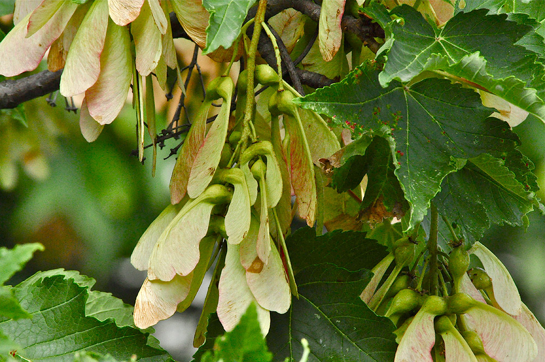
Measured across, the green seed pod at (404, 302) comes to 0.6 cm.
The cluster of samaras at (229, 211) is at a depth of 20.7 cm.
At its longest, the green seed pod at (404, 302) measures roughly 1.2 cm.
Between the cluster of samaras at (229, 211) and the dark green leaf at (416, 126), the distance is 5.8 cm.
